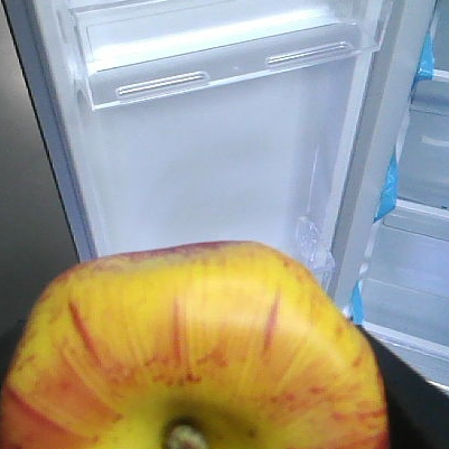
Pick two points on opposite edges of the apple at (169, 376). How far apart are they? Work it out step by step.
Actual size: about 5.9 cm
Opposite edges: (7, 376), (380, 376)
Apparent size = 380 - 7 = 373 px
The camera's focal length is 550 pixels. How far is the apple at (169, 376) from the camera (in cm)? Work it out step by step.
Depth = focal length * actual size / apparent size = 550 * 5.9 / 373 = 8.7 cm
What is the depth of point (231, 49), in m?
0.502
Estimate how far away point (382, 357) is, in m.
0.099
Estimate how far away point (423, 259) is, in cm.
136.5
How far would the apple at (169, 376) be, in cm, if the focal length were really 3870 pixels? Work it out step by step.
Depth = focal length * actual size / apparent size = 3870 * 5.9 / 373 = 61.2 cm
